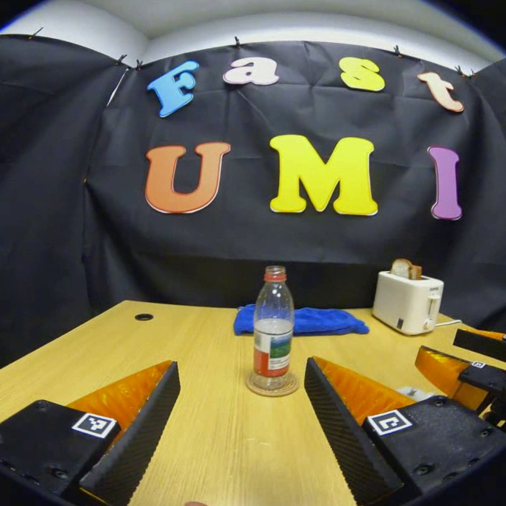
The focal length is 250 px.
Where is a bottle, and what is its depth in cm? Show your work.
Position in the image: (275, 307)
Opposite edges: (254, 326), (293, 328)
Span in pixels = √((293 − 254)² + (328 − 326)²) = 39 px
Physical span ≈ 5.6 cm
Distance = focal length × physical span / span in pixels = 250 × 5.6 / 39 = 35.9 cm
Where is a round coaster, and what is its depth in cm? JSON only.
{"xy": [289, 387], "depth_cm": 35.5}
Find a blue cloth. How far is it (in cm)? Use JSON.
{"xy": [318, 321], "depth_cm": 60.2}
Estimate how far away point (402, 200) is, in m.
0.710
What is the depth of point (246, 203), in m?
0.781
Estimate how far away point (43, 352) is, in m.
0.368
